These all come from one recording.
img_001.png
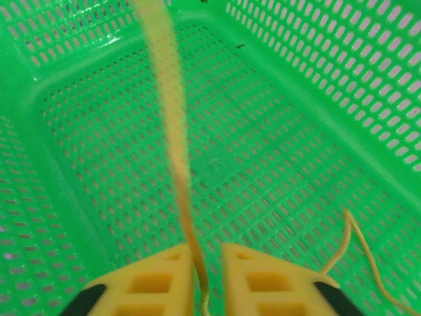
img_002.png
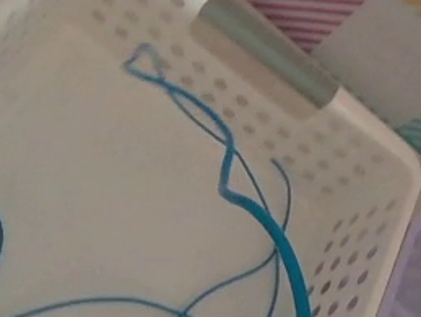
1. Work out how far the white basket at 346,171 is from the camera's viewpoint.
352 millimetres
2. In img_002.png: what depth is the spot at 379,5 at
390 millimetres
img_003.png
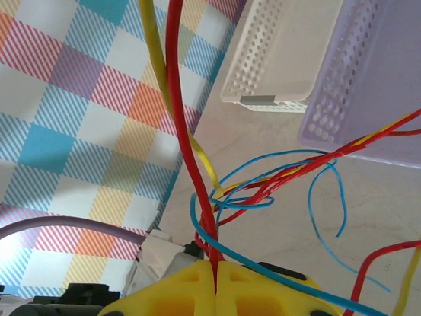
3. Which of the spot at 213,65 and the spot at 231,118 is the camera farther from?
The spot at 213,65
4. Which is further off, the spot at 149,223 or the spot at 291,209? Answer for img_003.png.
The spot at 149,223
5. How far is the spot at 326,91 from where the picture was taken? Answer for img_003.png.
401 millimetres
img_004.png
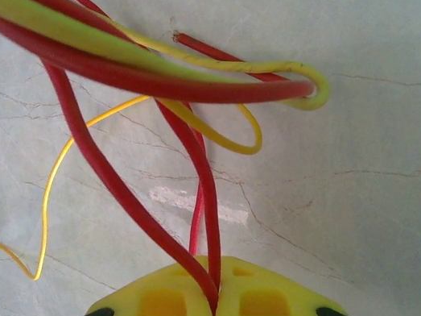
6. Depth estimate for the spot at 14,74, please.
146 millimetres
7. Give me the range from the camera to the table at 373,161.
90 millimetres
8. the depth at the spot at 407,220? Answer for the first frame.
168 millimetres
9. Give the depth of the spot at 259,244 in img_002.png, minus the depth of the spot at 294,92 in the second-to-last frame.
-166 millimetres
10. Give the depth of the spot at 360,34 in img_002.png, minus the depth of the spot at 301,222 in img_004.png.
313 millimetres
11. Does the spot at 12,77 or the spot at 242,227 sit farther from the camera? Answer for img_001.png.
The spot at 12,77
